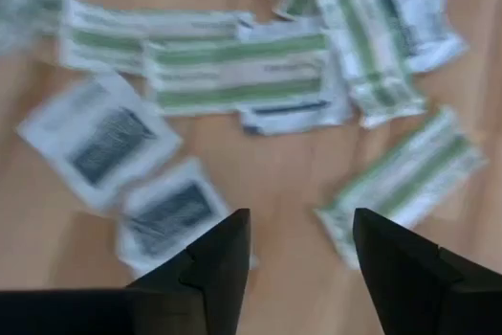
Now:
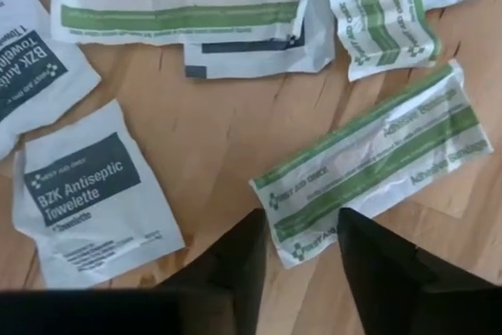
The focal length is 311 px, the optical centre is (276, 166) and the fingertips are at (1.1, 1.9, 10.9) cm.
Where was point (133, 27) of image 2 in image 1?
[203, 102]
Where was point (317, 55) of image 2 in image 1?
[339, 113]
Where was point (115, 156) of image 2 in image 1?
[193, 197]
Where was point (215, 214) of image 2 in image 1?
[280, 233]
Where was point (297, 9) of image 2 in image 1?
[323, 82]
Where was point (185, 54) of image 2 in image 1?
[243, 118]
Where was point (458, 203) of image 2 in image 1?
[456, 210]
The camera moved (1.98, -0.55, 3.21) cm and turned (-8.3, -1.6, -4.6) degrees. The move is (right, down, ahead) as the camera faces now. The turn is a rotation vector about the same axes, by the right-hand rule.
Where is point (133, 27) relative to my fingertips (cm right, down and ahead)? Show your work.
Same point in image 1: (203, 102)
Lens distortion: small
Without the rotation = (203, 102) rotated by (8.3, 1.6, 4.6) degrees = (217, 48)
Disparity in x = 217 - 133 = 84 px
Pixels from centre = 217 - 276 = -59 px
Depth = (focal length · move right - pixels from centre · move ahead) / disparity = (311 · 1.98 - (-59) · 3.21) / 84 = (615.78 - (-189.39)) / 84 = 805.17 / 84 = 9.6 cm
Right of the camera = (x - centre x) · depth / focal length = (133 - 276) · 9.6 / 311 = -4.4 cm
Down from the camera = (y - centre y) · depth / focal length = (27 - 166) · 9.6 / 311 = -4.3 cm
From the fingertips = (right, down, depth) - fingertips = (-4.4, -4.3, 9.6) - (1.1, 1.9, 10.9) = (-5.5, -6.2, -1.3) cm
Is that point where the fingertips would close? no
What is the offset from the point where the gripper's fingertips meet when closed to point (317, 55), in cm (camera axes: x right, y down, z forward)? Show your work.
Same point in image 1: (339, 113)
Lens distortion: small
Without the rotation = (339, 113) rotated by (8.3, 1.6, 4.6) degrees = (357, 71)
Disparity in x = 357 - 317 = 40 px
Pixels from centre = 357 - 276 = 81 px
Depth = (focal length · move right - pixels from centre · move ahead) / disparity = (311 · 1.98 - 81 · 3.21) / 40 = (615.78 - 260.01) / 40 = 355.77 / 40 = 8.9 cm
Right of the camera = (x - centre x) · depth / focal length = (317 - 276) · 8.9 / 311 = 1.2 cm
Down from the camera = (y - centre y) · depth / focal length = (55 - 166) · 8.9 / 311 = -3.2 cm
From the fingertips = (right, down, depth) - fingertips = (1.2, -3.2, 8.9) - (1.1, 1.9, 10.9) = (0.1, -5.1, -2.0) cm
Is that point where the fingertips would close? no
